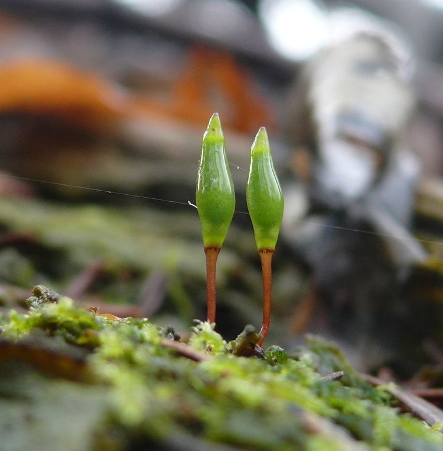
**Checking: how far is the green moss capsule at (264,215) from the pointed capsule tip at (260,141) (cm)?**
~0.4 centimeters

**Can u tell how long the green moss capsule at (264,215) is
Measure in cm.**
~1.1 centimeters

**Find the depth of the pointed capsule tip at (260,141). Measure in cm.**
~3.9 centimeters

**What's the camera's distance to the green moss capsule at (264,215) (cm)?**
~4.0 centimeters

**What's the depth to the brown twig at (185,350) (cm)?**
~3.5 centimeters

